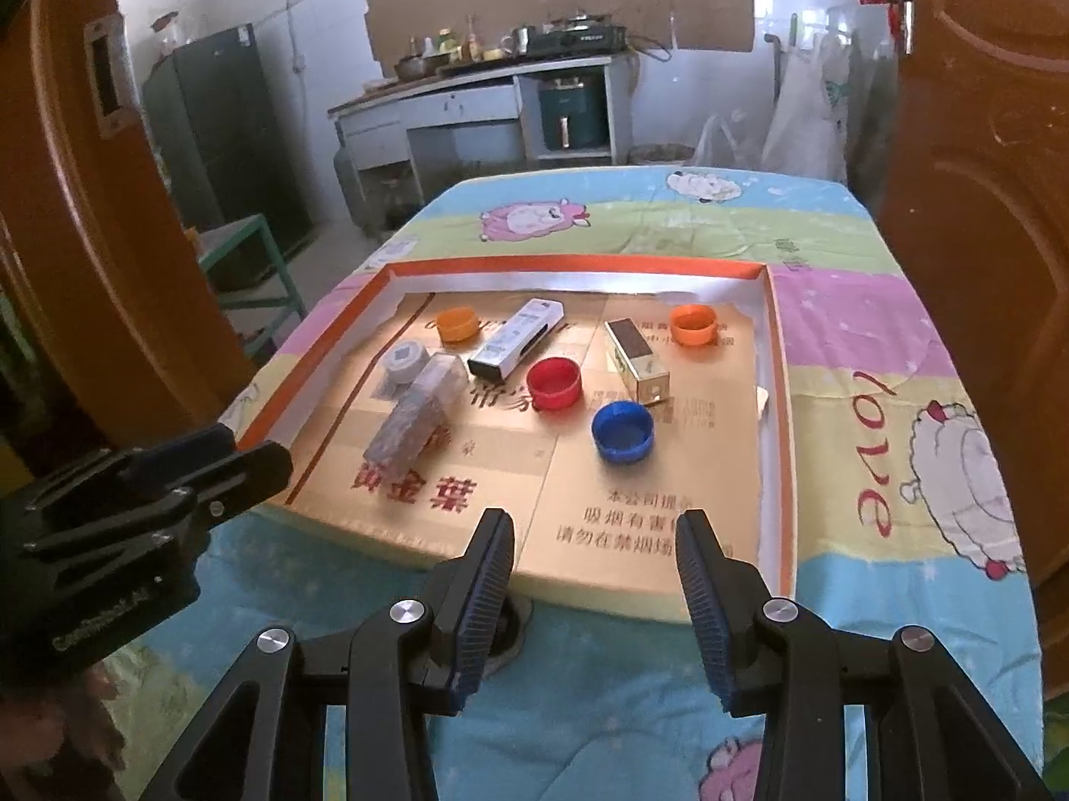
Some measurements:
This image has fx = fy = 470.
Is the red cap near <554, 381> too wide for a 6.9 cm grip? (Y/N) -> N
Given the location of the red cap near <554, 381>, what camera-frame translation (left/right, up/down, forward/back) would bring the blue cap near <621, 429> to it? Report lengths in cm. -> left 3.6 cm / up 2.5 cm / forward 3.1 cm
In camera terms, the target is the red cap near <554, 381>: what left/right, up/down and forward/back move should the gold lighter near <646, 378> make to get there? Report lengths in cm. -> left 4.9 cm / down 0.1 cm / forward 2.5 cm
